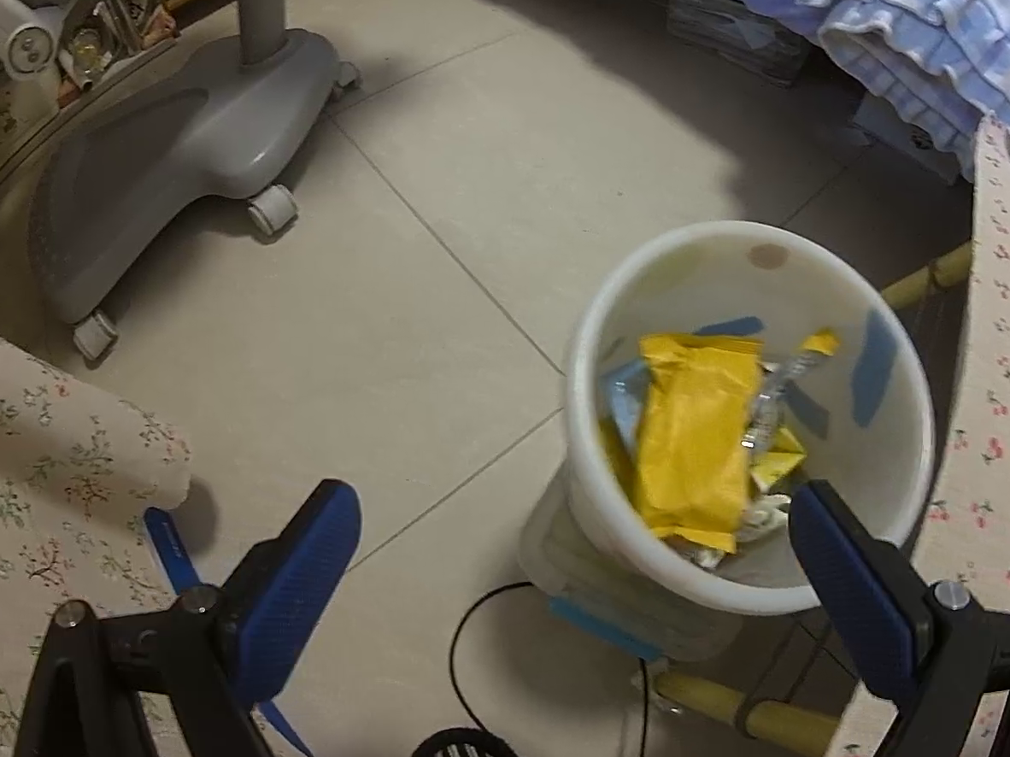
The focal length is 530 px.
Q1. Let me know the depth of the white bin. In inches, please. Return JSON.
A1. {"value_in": 10.4}

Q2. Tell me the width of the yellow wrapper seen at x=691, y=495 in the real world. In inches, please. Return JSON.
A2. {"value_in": 2.1}

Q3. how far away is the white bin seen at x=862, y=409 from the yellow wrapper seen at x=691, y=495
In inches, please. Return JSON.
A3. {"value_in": 4.5}

